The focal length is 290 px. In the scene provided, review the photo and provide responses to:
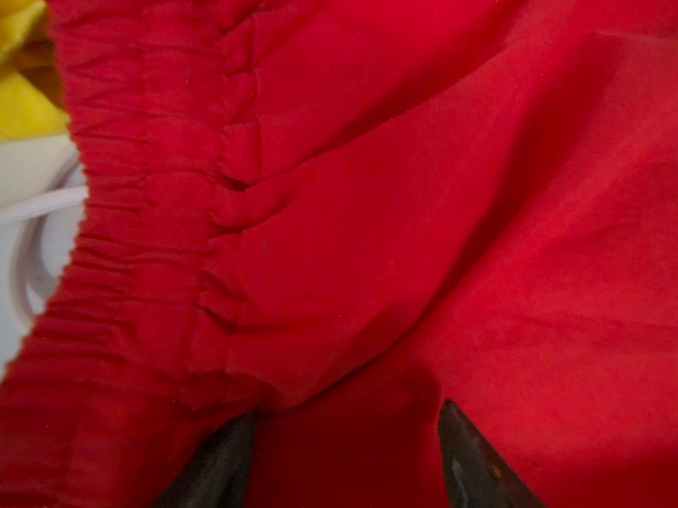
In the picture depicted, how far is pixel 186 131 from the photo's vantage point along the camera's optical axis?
8.3cm

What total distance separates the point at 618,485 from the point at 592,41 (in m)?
0.14

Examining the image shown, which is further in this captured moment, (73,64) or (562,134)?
(562,134)

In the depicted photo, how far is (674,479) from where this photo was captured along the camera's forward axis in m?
0.09

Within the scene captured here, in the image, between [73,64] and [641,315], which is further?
[641,315]

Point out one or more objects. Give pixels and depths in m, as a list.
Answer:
- white drawstring [20,214]: 0.086 m

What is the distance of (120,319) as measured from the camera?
0.260ft

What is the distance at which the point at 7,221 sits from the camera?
86mm

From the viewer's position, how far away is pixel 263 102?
90 mm

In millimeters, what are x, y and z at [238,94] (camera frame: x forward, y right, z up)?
(88, -30, 45)

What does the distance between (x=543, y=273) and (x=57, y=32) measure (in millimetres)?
157

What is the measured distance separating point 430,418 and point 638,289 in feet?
0.27

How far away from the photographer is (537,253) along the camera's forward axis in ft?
0.33

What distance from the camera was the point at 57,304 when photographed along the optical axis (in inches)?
3.06

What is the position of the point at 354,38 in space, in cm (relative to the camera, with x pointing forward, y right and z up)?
(9.5, 0.5, 6.7)

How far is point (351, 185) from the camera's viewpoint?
0.314 feet

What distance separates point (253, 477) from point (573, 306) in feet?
0.38
